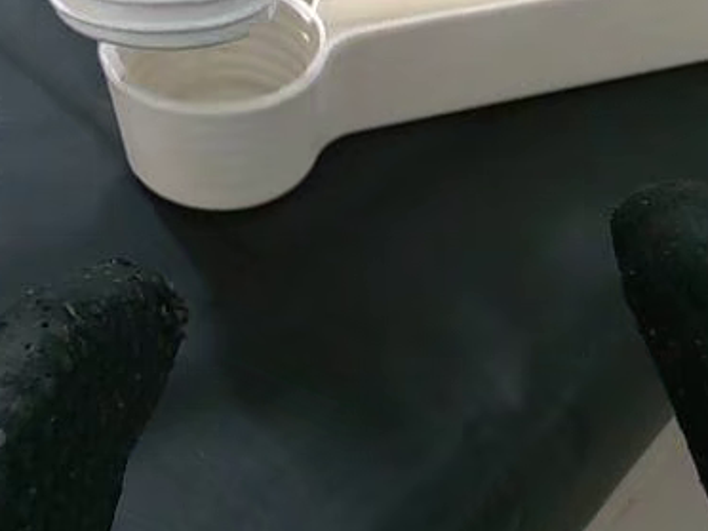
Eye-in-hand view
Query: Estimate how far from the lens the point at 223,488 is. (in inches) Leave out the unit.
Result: 7.5
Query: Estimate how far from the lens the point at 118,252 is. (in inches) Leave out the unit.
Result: 8.9
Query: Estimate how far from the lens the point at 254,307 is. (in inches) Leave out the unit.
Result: 8.7
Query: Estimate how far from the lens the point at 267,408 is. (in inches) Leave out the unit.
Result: 8.0
